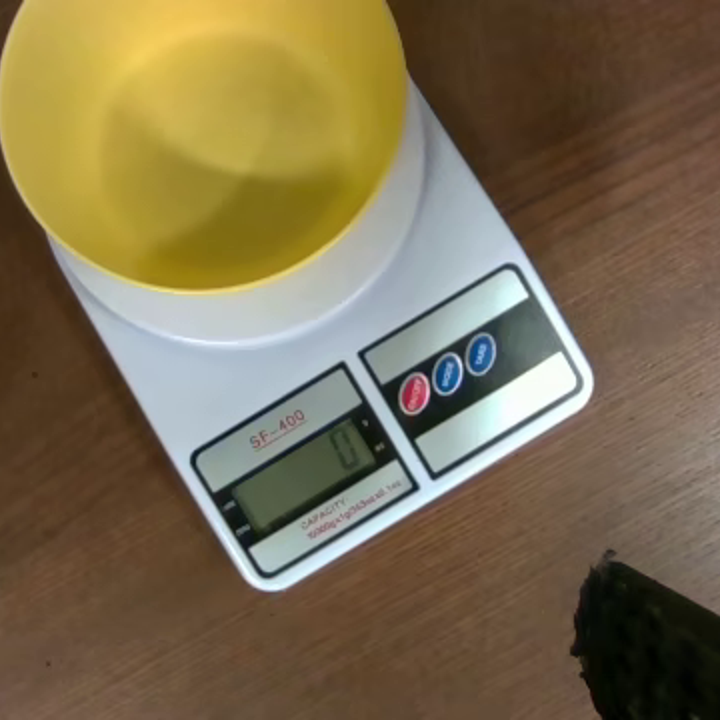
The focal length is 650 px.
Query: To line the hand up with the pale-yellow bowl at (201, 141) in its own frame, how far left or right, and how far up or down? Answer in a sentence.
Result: Aligning the claw with the pale-yellow bowl at (201, 141) in the gripper frame takes 3.0 centimeters to the left and 4.1 centimeters up.
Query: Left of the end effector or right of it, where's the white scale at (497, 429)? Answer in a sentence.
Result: To center on the white scale at (497, 429), the arm must translate right.
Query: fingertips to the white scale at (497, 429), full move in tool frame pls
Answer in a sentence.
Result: In the end effector's own frame, reaching the white scale at (497, 429) takes a move of 7.9 centimeters to the right, 5.8 centimeters down and 13.7 centimeters forward.
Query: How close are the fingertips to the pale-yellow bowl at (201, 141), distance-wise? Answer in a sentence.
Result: The gap from the gripper tips to the pale-yellow bowl at (201, 141) is around 17.8 centimeters.
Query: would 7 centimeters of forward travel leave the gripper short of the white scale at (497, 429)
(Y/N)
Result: Y
